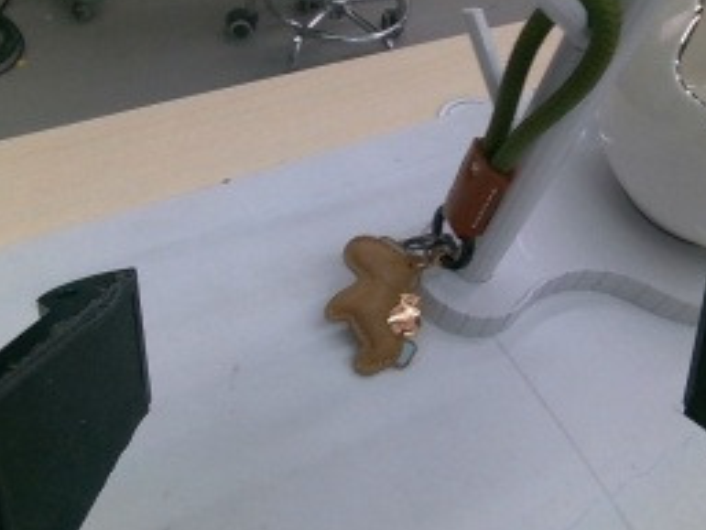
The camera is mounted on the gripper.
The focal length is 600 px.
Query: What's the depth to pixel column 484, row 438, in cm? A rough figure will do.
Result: 24
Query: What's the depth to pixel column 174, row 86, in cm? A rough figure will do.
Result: 125
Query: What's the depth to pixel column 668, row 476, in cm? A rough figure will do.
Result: 24
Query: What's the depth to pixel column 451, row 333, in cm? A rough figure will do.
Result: 26
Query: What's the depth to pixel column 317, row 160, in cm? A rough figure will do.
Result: 31
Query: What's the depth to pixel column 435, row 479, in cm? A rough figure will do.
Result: 23
